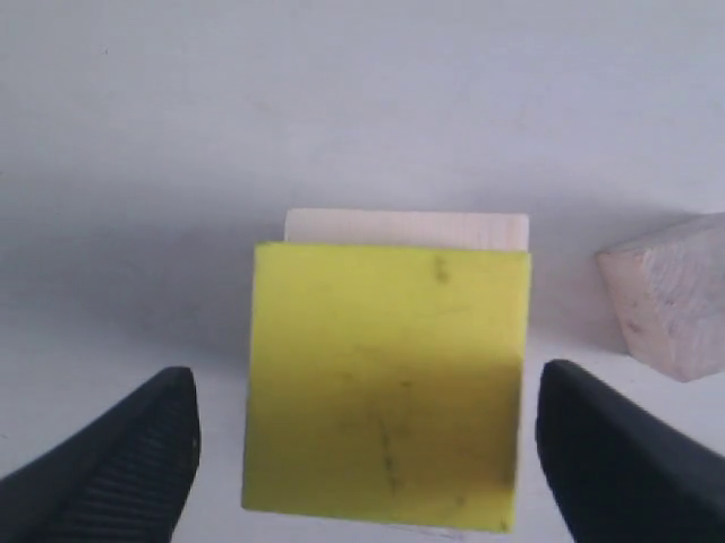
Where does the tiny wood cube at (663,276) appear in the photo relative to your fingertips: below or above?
Above

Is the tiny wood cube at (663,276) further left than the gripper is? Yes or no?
No

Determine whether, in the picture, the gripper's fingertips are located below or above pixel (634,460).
Above

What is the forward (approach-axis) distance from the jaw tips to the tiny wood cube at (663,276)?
80 mm

